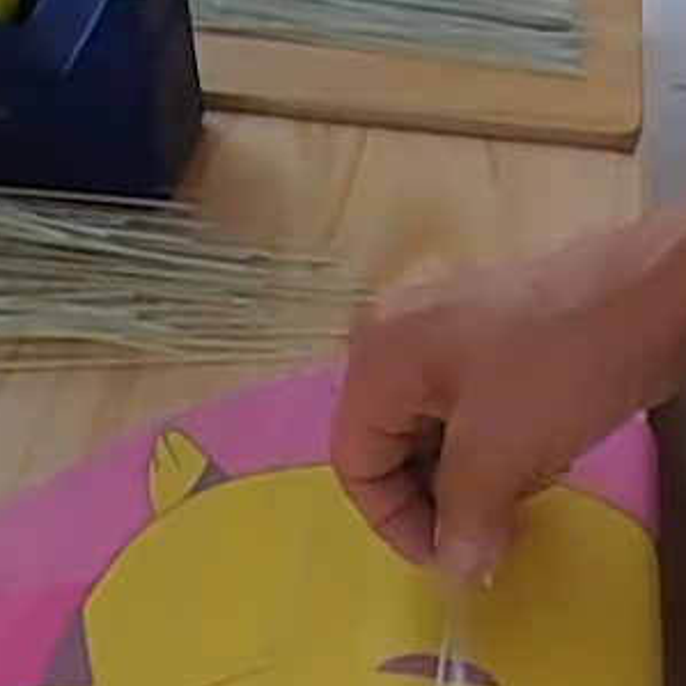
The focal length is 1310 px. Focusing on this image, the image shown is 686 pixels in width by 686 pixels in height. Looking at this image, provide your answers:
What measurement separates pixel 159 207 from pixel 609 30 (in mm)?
239

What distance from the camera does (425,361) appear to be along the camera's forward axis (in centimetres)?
35.9

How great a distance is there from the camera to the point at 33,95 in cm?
49.6

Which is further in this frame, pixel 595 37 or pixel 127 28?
pixel 595 37

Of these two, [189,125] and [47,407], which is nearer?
[47,407]

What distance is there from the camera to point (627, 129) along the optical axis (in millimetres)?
562

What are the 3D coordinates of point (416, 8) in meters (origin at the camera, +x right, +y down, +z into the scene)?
(0.035, -0.158, 0.612)

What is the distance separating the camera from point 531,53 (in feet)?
1.946

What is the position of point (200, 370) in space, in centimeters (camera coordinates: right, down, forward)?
(-5.3, 1.0, 48.2)

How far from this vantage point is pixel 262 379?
48.4 centimetres

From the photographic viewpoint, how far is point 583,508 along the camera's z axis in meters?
0.439

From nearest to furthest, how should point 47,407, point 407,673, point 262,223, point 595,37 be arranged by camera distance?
point 407,673 < point 47,407 < point 262,223 < point 595,37

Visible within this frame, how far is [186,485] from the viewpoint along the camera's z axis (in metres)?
0.442

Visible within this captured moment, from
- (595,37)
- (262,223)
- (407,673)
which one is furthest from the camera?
(595,37)

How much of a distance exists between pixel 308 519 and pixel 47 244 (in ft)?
0.494

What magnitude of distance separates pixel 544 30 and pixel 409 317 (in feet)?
0.935

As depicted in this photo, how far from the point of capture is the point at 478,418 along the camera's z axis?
35.2cm

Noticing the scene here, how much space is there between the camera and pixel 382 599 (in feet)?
1.366

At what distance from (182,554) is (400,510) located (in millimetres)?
76

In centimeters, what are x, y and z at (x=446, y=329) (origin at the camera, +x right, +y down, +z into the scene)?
(2.8, -0.4, 35.8)

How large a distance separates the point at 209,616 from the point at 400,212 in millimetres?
203

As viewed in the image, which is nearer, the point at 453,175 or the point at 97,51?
the point at 97,51

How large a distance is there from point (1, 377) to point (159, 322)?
2.43 inches
